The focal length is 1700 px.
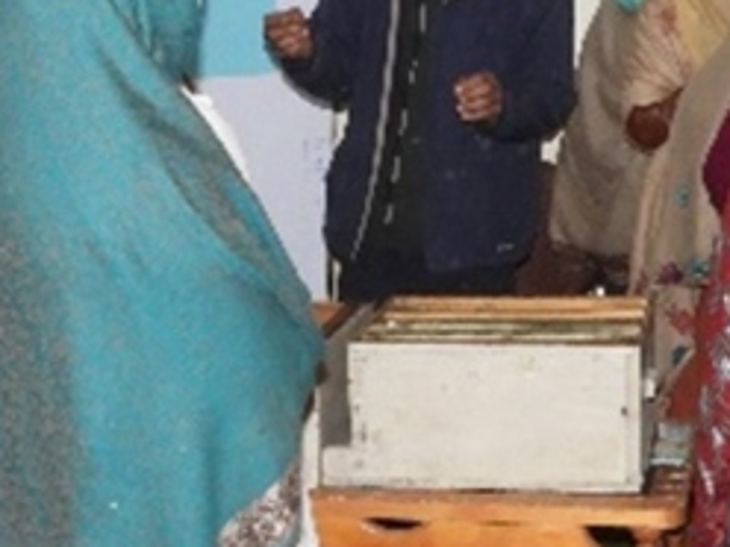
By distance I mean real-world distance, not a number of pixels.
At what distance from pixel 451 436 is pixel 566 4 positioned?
4.59 feet

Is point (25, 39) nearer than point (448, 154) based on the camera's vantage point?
Yes

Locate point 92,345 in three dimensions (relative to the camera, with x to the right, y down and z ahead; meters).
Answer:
(-0.31, 0.08, 1.96)

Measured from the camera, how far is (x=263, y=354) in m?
2.04

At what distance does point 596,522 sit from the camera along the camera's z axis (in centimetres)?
275

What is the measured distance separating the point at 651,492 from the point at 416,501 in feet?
1.28

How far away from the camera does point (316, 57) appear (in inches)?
152

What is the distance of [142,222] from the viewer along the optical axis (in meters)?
1.93

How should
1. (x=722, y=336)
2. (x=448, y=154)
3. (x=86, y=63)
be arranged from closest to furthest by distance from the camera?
(x=86, y=63) < (x=722, y=336) < (x=448, y=154)

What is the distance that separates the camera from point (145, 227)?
1935mm

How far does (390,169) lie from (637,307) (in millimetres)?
936

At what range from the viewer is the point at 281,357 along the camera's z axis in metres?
2.07

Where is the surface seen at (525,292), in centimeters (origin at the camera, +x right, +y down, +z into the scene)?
(39, 5, 411)

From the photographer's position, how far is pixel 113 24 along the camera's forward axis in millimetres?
1963

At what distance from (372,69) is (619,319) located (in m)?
1.11

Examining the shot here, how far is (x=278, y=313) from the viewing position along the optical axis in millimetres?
2062

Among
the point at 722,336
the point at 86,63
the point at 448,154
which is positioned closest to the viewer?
the point at 86,63

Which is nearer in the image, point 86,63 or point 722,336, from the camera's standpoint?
point 86,63

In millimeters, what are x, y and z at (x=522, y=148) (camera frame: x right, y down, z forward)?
(355, -281, 3799)

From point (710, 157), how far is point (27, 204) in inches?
48.5

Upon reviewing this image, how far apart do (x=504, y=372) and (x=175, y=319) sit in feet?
2.86

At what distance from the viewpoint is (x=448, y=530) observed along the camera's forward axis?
2.90 m
